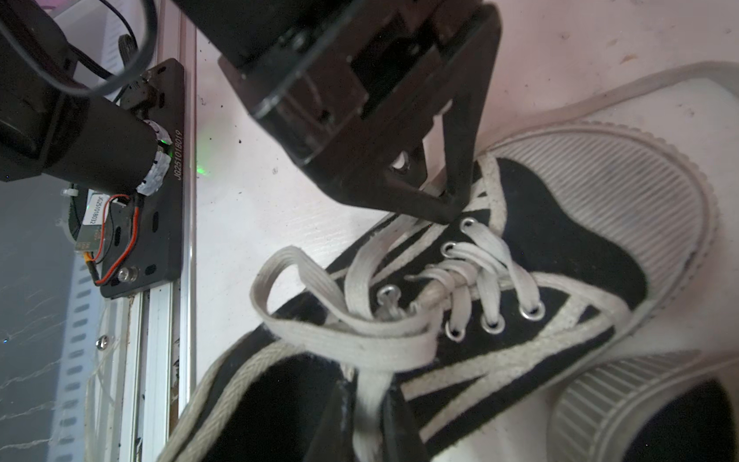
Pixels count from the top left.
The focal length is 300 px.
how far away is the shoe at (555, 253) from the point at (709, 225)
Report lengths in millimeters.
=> 50 mm
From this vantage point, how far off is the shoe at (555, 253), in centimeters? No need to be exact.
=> 12 cm
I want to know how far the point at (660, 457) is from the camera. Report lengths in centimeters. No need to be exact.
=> 8 cm
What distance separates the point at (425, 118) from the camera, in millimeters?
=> 87 mm
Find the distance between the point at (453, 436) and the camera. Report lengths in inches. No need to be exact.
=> 4 in
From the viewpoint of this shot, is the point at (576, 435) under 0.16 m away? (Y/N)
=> Y
